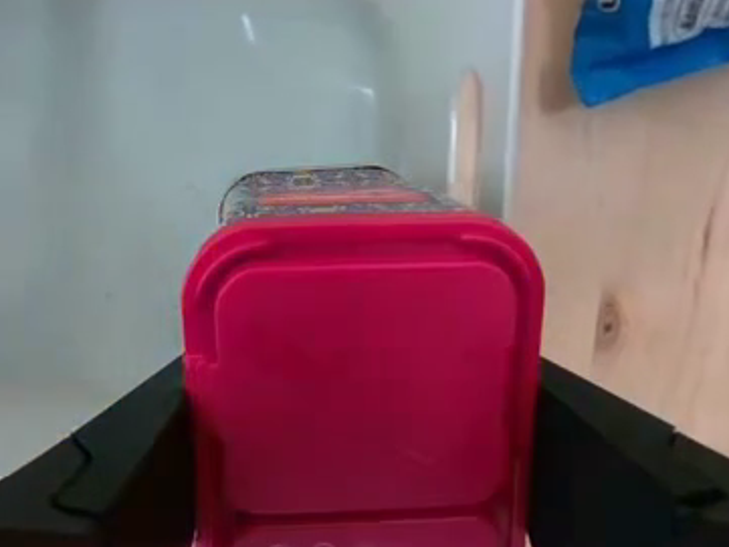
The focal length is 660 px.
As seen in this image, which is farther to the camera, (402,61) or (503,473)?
(402,61)

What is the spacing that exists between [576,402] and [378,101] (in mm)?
131

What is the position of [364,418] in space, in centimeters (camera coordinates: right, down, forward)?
(0.0, 1.8, 8.4)

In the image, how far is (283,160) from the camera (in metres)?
0.20

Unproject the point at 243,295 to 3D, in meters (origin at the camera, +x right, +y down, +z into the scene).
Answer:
(-0.015, 0.003, 0.079)

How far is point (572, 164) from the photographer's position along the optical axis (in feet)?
0.69

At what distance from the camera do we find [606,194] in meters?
0.21

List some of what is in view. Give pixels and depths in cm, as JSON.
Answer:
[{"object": "red lid", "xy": [364, 380], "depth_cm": 8.3}]

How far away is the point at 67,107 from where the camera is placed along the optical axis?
18.4 cm

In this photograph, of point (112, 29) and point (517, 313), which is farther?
point (112, 29)

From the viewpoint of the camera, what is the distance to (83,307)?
0.640 ft

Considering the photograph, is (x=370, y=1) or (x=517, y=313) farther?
(x=370, y=1)

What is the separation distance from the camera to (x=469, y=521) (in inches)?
3.54

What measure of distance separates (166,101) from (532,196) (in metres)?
0.12

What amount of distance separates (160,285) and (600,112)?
0.477 feet

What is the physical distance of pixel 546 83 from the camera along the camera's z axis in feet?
0.67

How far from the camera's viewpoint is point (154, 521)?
0.07 metres

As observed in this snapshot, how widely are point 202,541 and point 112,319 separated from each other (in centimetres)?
12.5
